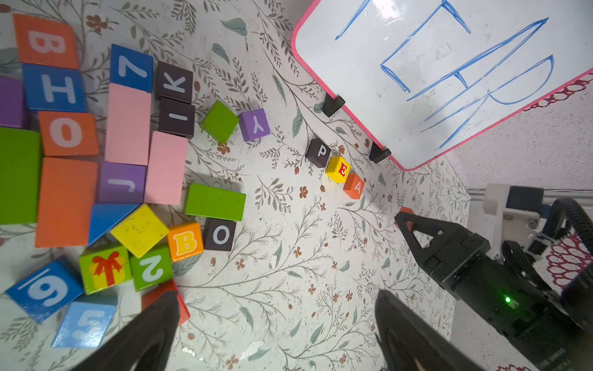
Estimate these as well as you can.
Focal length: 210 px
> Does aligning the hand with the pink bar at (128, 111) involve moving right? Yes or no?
no
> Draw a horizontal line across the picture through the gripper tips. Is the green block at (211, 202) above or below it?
above
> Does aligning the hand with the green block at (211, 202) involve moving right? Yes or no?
no
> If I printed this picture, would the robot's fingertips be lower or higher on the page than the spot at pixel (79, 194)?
lower
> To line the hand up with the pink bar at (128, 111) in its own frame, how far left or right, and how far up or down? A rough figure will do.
left: 13 cm, then up: 6 cm
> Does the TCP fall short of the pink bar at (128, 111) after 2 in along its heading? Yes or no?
yes
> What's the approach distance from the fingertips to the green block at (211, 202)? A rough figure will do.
12 cm
